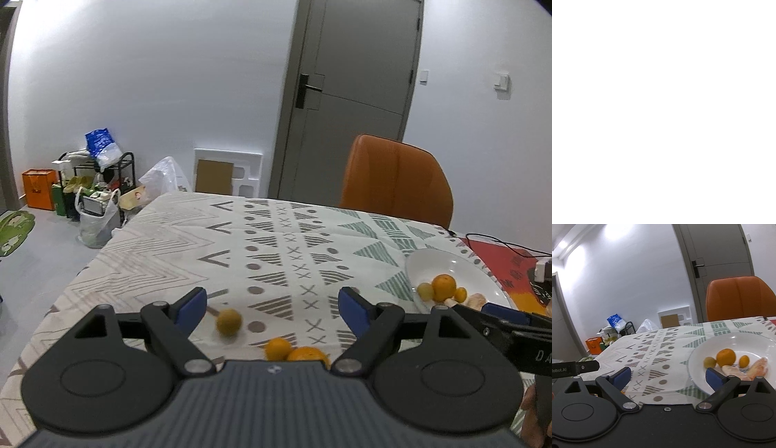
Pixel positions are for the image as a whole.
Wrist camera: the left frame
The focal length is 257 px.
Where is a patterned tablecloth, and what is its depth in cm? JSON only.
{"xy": [276, 249], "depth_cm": 38.2}
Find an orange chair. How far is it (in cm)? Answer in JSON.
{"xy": [396, 179], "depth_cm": 79.8}
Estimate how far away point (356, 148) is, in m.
0.724
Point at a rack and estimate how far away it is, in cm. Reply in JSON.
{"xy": [133, 168], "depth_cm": 164.0}
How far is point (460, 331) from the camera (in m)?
0.070
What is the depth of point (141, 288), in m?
0.261
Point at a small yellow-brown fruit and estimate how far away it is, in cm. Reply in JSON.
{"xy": [229, 321], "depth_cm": 23.2}
